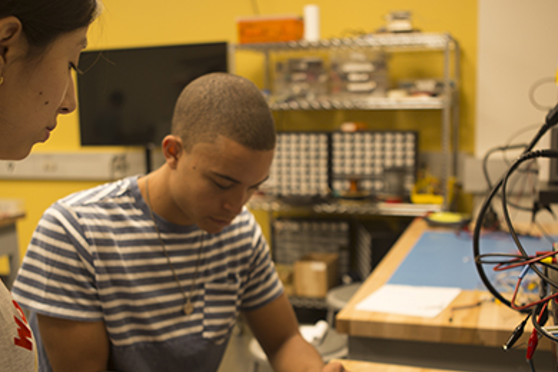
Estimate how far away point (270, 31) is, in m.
3.379
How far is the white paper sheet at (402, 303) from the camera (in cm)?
173.2
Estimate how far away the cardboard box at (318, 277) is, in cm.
344.7
